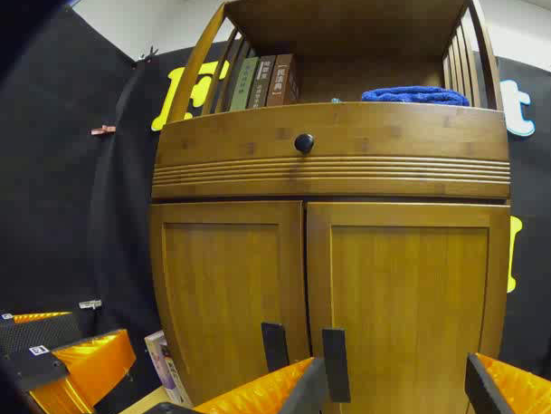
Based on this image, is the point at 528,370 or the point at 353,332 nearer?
the point at 353,332

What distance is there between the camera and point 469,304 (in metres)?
0.299

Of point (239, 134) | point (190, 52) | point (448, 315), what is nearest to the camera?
point (448, 315)

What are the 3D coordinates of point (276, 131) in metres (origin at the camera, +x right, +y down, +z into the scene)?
(-0.005, -0.120, 0.409)

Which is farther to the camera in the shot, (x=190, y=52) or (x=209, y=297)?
(x=190, y=52)

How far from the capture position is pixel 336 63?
2.622 ft

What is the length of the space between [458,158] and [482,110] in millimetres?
101

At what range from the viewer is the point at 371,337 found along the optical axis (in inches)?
13.53

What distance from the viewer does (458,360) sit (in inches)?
11.70

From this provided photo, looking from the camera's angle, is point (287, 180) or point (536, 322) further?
point (536, 322)

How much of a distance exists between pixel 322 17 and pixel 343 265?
69.4 centimetres

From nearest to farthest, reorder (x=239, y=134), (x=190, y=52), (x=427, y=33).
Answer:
(x=239, y=134), (x=427, y=33), (x=190, y=52)

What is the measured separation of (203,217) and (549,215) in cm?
111.9

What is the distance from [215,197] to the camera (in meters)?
0.432

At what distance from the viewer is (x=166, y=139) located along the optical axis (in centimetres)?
47.2

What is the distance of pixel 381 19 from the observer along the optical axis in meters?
0.580

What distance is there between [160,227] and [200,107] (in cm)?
66.7

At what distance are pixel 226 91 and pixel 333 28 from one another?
1.113 ft

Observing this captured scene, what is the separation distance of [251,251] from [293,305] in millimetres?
102

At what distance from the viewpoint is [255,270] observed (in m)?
0.406

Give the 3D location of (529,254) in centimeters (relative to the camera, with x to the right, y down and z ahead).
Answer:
(87.6, 18.3, 71.7)

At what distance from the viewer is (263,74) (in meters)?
0.697

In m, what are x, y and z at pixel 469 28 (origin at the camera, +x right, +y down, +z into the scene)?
(0.388, -0.510, 0.460)
